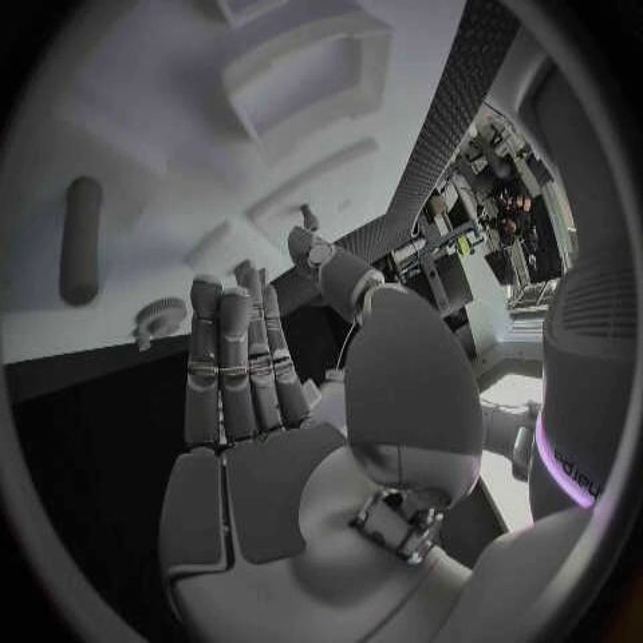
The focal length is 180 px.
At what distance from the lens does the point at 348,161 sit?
0.376ft

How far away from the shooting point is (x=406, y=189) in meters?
0.224

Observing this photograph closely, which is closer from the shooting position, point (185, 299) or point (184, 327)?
point (185, 299)

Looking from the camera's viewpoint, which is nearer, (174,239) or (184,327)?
(174,239)

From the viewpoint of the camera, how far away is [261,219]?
13.4 centimetres

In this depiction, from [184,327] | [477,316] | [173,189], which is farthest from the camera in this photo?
[477,316]

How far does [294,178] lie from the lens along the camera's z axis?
4.62 inches

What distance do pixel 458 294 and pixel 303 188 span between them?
1512 mm

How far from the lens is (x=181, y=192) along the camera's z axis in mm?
74

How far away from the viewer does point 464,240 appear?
1.075m

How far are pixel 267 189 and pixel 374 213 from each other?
190 mm

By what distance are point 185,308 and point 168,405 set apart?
0.276 m

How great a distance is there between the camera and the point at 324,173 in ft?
0.386

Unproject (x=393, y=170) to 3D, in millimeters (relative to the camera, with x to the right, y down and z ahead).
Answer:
(81, -129, 158)

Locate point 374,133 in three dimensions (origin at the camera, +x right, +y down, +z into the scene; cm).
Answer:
(4.2, -11.1, 10.1)

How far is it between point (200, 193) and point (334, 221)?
15.8 cm

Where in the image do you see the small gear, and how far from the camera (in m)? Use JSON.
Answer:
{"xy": [161, 320], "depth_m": 0.153}

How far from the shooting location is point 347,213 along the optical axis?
0.671ft

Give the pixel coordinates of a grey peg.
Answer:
[81, 240]
